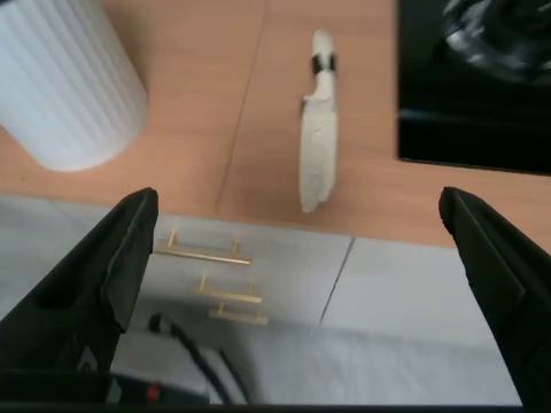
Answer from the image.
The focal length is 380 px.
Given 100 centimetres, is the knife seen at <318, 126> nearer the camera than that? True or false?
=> True.
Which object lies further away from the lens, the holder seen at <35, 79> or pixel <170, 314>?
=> Pixel <170, 314>.
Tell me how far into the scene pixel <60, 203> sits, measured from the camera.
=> 42.4 centimetres.
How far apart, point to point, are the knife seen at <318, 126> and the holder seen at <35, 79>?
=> 28.3 centimetres.
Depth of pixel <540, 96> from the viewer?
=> 45.3 centimetres.
